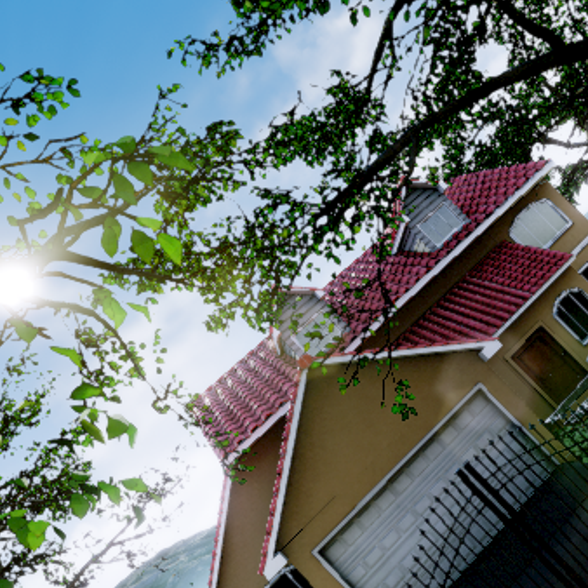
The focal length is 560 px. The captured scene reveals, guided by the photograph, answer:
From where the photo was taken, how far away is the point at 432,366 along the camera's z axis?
12135 mm

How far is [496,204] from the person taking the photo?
1959cm

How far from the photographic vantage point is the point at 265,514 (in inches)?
664

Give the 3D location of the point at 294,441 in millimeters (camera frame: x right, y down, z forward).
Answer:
(58, 3170, 11708)

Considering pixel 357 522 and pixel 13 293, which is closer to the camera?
pixel 13 293

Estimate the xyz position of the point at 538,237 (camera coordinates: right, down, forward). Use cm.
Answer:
(897, -203, 1954)

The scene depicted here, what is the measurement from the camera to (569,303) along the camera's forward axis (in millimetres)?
16520

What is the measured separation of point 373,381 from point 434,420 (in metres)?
1.59

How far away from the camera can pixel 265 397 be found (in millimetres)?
18578

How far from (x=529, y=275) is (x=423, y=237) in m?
4.10

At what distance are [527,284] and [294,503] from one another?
10367 mm

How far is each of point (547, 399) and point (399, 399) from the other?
35.0 ft

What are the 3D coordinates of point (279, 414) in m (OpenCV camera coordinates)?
(-0.39, 3.82, 17.23)

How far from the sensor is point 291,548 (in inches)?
434

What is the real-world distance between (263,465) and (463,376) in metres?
7.98

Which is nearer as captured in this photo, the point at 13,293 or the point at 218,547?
the point at 13,293

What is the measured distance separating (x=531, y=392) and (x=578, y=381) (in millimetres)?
1591

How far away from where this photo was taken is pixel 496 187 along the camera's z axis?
2094 cm

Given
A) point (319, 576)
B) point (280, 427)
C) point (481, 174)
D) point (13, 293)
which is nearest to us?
point (13, 293)

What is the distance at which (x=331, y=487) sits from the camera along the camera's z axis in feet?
37.3

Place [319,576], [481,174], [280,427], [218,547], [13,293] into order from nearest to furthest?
1. [13,293]
2. [319,576]
3. [218,547]
4. [280,427]
5. [481,174]

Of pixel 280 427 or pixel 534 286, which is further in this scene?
pixel 280 427

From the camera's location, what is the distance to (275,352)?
69.4 feet
